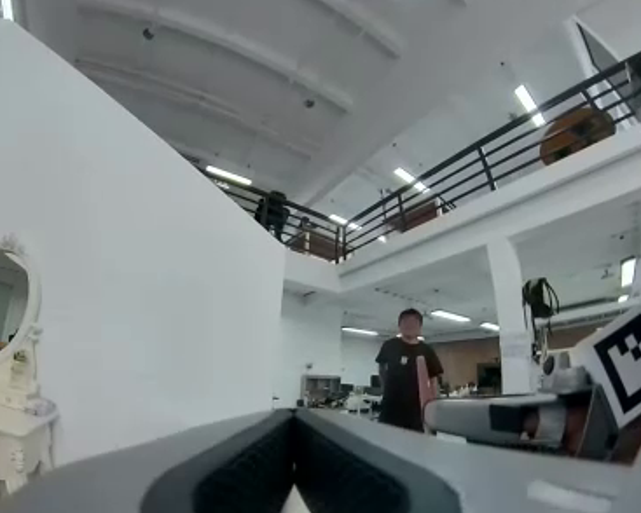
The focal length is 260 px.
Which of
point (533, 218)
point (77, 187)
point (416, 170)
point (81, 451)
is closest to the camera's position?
point (81, 451)

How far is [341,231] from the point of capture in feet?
15.794

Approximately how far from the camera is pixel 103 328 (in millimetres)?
1101

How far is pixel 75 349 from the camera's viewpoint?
97.7cm

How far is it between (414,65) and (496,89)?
74.25 inches

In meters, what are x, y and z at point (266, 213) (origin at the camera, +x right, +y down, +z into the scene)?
(-0.791, -0.642, 3.838)

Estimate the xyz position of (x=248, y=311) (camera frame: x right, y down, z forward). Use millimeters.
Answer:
(-464, 356, 1644)

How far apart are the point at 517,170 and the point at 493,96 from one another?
3097 mm

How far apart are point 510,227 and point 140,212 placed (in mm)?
3020

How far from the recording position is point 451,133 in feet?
18.661

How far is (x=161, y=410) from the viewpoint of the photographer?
3.719ft

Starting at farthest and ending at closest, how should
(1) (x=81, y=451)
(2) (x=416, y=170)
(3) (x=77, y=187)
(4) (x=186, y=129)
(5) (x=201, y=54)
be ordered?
(2) (x=416, y=170), (4) (x=186, y=129), (5) (x=201, y=54), (3) (x=77, y=187), (1) (x=81, y=451)

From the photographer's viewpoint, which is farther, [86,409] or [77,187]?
[77,187]

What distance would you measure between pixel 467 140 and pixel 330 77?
3489mm

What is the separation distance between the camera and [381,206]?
4707 mm

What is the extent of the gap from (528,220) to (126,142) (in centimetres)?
330.2

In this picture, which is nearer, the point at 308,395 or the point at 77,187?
the point at 77,187

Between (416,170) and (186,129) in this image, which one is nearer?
(186,129)

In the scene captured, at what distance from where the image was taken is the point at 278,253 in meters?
1.929

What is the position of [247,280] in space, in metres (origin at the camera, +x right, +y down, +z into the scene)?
(-0.490, 0.154, 1.712)

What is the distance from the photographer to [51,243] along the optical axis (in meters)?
1.044

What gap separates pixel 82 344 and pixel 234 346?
0.873m

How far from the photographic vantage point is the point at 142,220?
4.621 feet
